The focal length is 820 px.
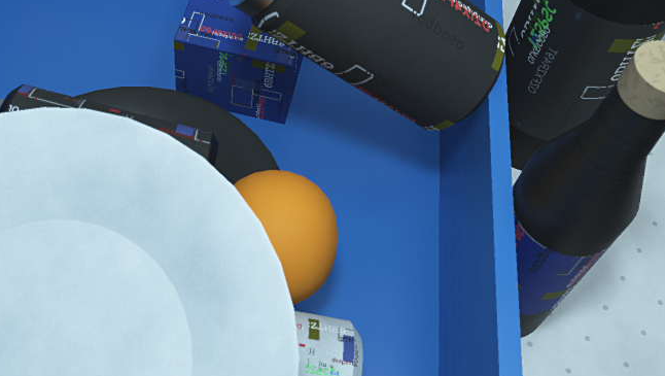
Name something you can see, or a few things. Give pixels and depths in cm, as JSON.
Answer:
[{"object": "bottle", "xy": [594, 177], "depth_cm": 39.5}]

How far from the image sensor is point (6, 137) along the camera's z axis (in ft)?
1.26

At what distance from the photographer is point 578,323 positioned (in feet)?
1.78

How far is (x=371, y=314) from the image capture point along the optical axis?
1.714 ft

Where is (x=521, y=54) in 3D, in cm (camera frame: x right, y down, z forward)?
(12.2, -8.6, 53.3)

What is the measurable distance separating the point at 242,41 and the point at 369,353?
0.721 ft

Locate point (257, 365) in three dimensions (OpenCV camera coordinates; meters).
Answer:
(-0.033, 0.078, 0.360)

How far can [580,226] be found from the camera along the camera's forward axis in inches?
16.19

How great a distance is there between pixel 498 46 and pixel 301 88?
18.6cm

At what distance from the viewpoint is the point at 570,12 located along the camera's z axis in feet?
1.58

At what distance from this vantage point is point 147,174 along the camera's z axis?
0.38 m

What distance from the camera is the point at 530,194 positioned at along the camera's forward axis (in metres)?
0.42

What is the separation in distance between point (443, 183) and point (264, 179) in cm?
16.7

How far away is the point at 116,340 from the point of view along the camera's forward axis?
0.38 m
